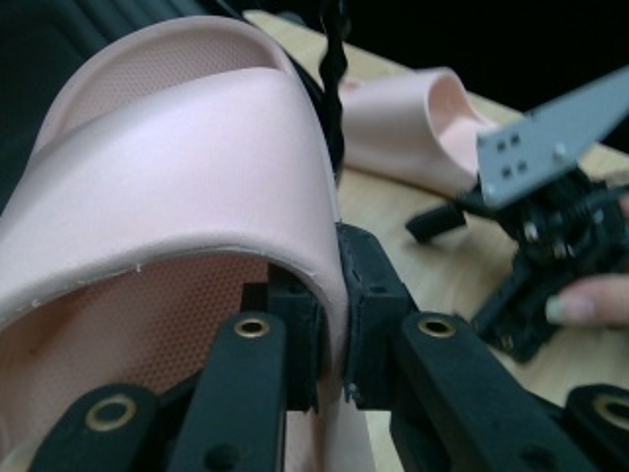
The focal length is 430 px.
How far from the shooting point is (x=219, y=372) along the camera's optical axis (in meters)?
0.060

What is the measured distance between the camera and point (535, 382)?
0.916ft

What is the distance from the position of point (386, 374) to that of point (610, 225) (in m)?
0.209

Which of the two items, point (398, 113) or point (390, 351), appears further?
point (398, 113)

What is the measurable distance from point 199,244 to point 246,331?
18mm

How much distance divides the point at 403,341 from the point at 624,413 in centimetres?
2.9

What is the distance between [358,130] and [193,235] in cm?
31.2

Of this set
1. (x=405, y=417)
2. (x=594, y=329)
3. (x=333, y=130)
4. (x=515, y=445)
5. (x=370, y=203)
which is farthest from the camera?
(x=370, y=203)

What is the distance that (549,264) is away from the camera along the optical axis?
0.245m

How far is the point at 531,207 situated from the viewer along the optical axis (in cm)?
24.1

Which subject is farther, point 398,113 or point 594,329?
point 398,113

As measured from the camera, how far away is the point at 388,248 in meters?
0.342

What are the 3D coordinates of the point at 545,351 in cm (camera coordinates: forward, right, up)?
(29.3, 15.1, -7.6)

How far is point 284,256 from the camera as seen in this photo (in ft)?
0.259

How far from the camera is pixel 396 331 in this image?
0.076 metres

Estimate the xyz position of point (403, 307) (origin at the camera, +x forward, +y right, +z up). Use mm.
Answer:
(79, 16, -13)

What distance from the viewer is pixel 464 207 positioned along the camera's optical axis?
31.5 centimetres

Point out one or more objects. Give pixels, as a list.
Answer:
- held pink slipper [175, 187]
